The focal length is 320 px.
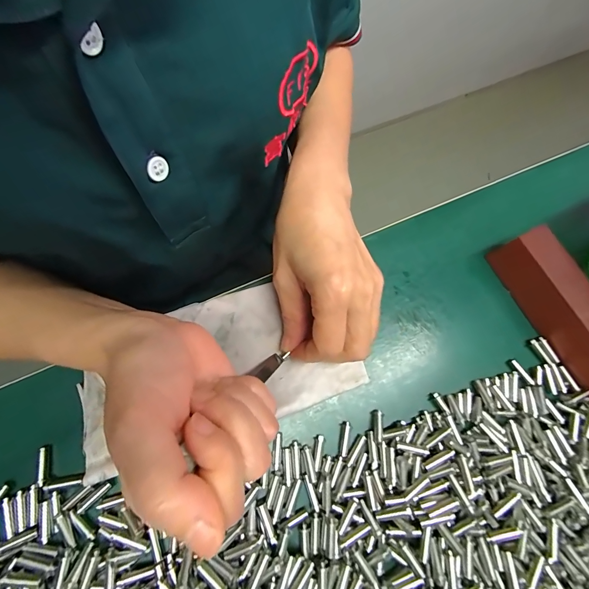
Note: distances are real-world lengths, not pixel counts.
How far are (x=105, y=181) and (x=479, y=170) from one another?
167.1 centimetres

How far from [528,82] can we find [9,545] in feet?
6.509

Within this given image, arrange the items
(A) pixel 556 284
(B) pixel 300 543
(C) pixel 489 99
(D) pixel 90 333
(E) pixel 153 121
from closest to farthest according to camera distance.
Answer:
(E) pixel 153 121, (D) pixel 90 333, (B) pixel 300 543, (A) pixel 556 284, (C) pixel 489 99

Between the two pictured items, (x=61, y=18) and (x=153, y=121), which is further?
(x=153, y=121)

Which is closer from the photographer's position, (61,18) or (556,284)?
(61,18)

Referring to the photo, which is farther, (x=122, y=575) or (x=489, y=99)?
(x=489, y=99)

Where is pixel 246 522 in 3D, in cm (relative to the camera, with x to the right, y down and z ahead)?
(-2.8, 13.2, 18.2)

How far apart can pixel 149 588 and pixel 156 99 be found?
24.3cm

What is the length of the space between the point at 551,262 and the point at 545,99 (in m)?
1.610

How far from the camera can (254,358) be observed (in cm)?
21.9

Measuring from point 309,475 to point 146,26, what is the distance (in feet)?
0.770

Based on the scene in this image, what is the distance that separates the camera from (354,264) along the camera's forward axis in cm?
18.3

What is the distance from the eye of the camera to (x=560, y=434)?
0.709ft

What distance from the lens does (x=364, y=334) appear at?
190 millimetres

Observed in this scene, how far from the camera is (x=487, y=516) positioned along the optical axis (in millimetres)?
194

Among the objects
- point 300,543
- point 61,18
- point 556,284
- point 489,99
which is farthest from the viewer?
point 489,99

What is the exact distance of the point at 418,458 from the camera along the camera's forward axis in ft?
0.655

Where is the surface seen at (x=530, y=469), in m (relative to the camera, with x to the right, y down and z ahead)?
(0.155, 0.115, 0.207)

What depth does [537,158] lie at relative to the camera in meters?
1.293

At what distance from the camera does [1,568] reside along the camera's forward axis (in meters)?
0.171

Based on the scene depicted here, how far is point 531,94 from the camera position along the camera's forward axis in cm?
135.2

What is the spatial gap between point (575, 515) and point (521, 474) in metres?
0.035

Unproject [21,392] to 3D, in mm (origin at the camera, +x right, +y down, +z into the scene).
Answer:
(-188, 68, 217)
